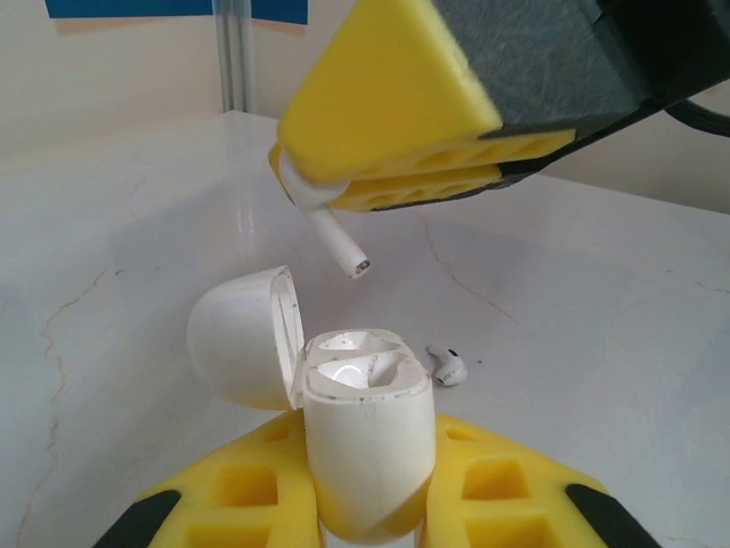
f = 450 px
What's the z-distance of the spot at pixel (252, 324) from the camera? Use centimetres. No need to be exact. 6 centimetres.
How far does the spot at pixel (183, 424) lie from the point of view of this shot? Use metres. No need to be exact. 0.21 metres.
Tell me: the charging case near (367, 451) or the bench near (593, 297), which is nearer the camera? The charging case.
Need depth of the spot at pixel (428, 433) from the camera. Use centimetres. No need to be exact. 7 centimetres.
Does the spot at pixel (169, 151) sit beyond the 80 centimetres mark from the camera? No.
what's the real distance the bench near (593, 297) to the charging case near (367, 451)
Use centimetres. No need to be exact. 32 centimetres.
